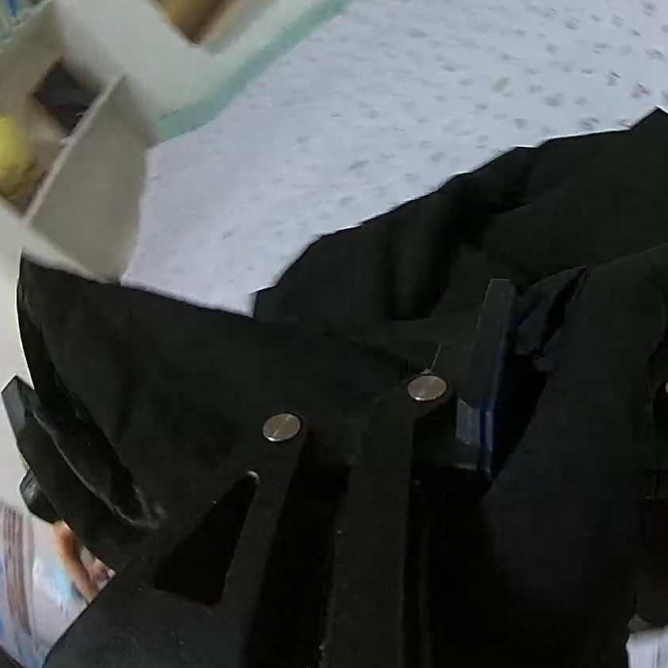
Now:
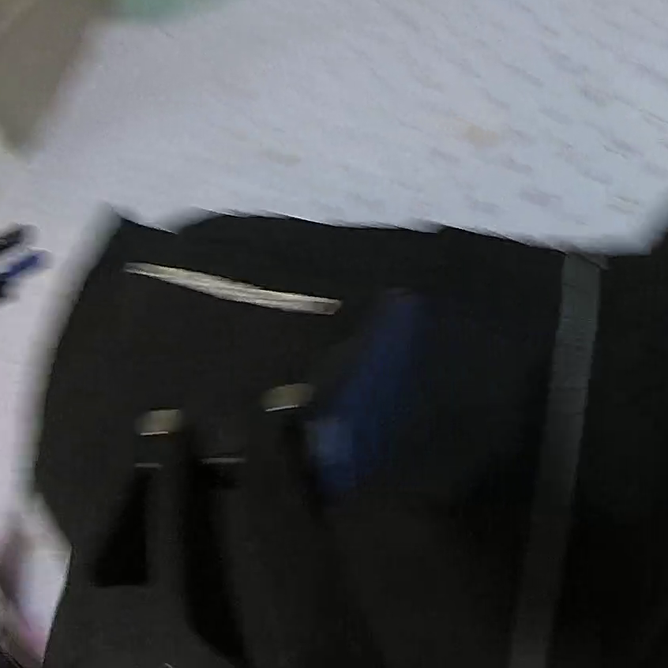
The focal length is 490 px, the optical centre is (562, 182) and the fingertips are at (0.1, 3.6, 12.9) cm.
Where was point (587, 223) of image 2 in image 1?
[596, 100]
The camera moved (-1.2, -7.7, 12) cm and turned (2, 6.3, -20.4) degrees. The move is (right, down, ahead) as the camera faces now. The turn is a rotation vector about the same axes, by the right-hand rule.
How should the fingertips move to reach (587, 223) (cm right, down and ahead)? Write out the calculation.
In image 1: (596, 100)
Lens distortion: small
With the camera's turn undone = (596, 100) rotated by (-2, -6.3, 20.4) degrees = (566, 125)
Disparity in y = 125 - 223 = -98 px
Pixels from centre = 125 - 182 = -57 px
Depth = (focal length · move down - pixels from centre · move ahead) / disparity = (490 · (-7.7) - (-57) · 12) / (-98) = (-3773 - (-684)) / (-98) = -3089 / (-98) = 31.5 cm
Right of the camera = (x - centre x) · depth / focal length = (587 - 562) · 31.5 / 490 = 1.6 cm
Down from the camera = (y - centre y) · depth / focal length = (223 - 182) · 31.5 / 490 = 2.6 cm
From the fingertips = (right, down, depth) - fingertips = (1.6, 2.6, 31.5) - (0.1, 3.6, 12.9) = (1.5, -1.0, 18.6) cm
Would closing now pinch that exact spot? no
